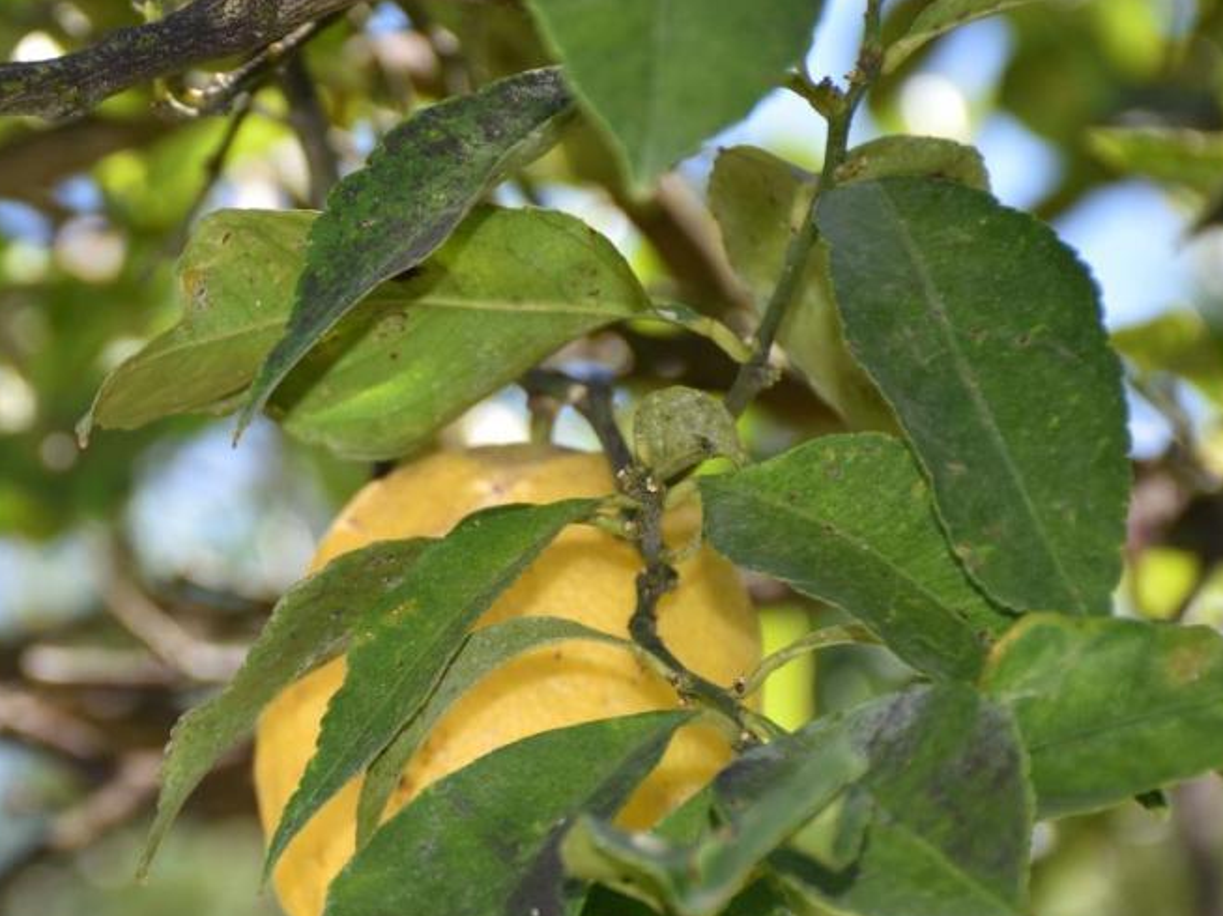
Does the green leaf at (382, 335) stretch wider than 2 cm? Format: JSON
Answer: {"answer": true}
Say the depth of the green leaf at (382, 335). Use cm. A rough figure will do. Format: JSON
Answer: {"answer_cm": 54}
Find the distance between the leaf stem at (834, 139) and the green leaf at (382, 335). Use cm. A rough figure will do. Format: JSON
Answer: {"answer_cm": 8}
